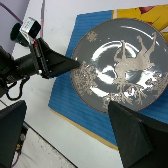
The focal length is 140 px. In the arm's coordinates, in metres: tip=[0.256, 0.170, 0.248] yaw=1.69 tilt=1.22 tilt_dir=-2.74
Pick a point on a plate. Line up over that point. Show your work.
Plate: at (123, 63)
Going straight down, the gripper lands at: (130, 112)
Offset right in the picture ≈ 0.018 m (measured in the arm's xy plane; from this camera angle, the point appears left of the landing spot)
Offset up in the picture ≈ 0.101 m
Picture right, in the arm's axes = (cos(yaw), sin(yaw)) = (cos(1.69), sin(1.69)) = (-0.119, 0.993)
Picture up, in the arm's axes = (-sin(yaw), cos(yaw)) = (-0.993, -0.119)
Move = offset right × picture right + offset up × picture up = 0.018 × (-0.119, 0.993) + 0.101 × (-0.993, -0.119) = (-0.102, 0.006) m
New position = tip + move = (0.256, 0.170) + (-0.102, 0.006) = (0.154, 0.176) m
Length of the move = √((-0.102)² + 0.006²) = 0.102 m
Lined up to begin with (within 0.02 m)? 0.102 ≥ 0.02, so no
